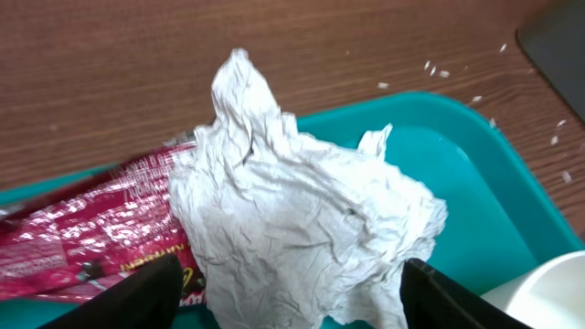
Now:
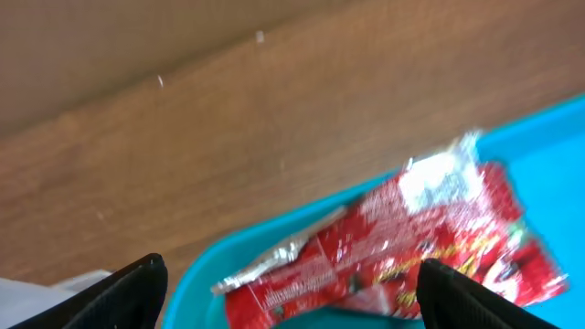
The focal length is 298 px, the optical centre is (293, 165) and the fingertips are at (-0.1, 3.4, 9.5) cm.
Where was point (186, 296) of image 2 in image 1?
out of view
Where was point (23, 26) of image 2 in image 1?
out of view
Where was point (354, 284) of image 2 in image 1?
[87, 271]
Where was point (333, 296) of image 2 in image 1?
[45, 284]
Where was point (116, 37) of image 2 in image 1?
out of view
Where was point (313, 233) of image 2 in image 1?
[36, 203]
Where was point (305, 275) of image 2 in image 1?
[10, 257]
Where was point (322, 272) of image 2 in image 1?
[42, 256]
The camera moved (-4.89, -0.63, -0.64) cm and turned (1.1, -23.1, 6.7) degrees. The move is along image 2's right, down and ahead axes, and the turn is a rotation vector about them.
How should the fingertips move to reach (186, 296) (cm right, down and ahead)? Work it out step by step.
Same point in image 1: out of view, so can't triangulate
Depth ≈ 15.3 cm
Right of the camera = (x - centre x) * depth / focal length = (186 - 293) * 15.3 / 298 = -5.5 cm
Down from the camera = (y - centre y) * depth / focal length = (296 - 165) * 15.3 / 298 = 6.7 cm
From the fingertips = (right, down, depth) - fingertips = (-5.5, 6.7, 15.3) - (-0.1, 3.4, 9.5) = (-5.4, 3.3, 5.8) cm
Would closing now pinch that exact spot? no
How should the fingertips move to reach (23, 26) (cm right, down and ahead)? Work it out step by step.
Same point in image 1: out of view, so can't triangulate
Depth ≈ 21.2 cm
Right of the camera ≈ -19.4 cm
Down from the camera ≈ -10.0 cm
From the fingertips = (right, down, depth) - fingertips = (-19.4, -10.0, 21.2) - (-0.1, 3.4, 9.5) = (-19.3, -13.4, 11.7) cm
Would closing now pinch that exact spot? no
